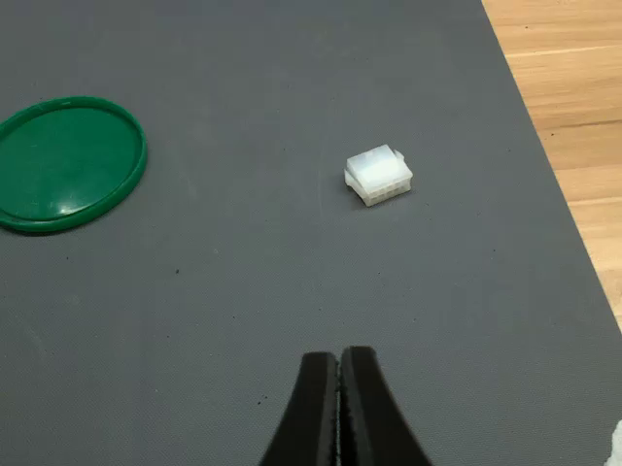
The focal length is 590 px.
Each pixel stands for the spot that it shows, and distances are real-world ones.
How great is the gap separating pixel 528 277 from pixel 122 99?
237 mm

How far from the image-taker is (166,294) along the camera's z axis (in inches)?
10.41

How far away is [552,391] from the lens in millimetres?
232

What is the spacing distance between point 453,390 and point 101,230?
177 mm

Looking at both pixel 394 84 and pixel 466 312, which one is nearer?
pixel 466 312

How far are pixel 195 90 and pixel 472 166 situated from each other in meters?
0.161

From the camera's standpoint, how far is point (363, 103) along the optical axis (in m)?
0.330

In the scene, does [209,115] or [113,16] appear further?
[113,16]

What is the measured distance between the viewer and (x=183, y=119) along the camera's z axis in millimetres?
327

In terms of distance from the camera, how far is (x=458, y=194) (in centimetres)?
29.0

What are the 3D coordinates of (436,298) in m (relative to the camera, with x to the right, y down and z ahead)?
(0.055, 0.029, 0.258)

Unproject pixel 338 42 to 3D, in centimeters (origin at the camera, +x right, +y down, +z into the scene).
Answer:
(1.7, -11.6, 36.1)

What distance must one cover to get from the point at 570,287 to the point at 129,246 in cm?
20.0

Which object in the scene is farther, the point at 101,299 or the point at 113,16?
the point at 113,16

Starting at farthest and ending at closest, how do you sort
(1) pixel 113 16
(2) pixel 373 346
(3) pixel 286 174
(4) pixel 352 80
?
1. (1) pixel 113 16
2. (4) pixel 352 80
3. (3) pixel 286 174
4. (2) pixel 373 346

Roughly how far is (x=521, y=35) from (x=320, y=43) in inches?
4.77

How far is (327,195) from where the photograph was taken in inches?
11.54

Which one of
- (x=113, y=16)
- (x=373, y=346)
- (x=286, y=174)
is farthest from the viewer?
(x=113, y=16)

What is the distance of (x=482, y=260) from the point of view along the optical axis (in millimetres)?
268

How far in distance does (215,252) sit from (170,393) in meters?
0.068

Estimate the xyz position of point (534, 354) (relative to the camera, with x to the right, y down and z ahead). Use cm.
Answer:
(9.0, 5.0, 24.1)

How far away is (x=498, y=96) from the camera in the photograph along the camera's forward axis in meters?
0.328

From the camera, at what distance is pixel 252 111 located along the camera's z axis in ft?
1.081
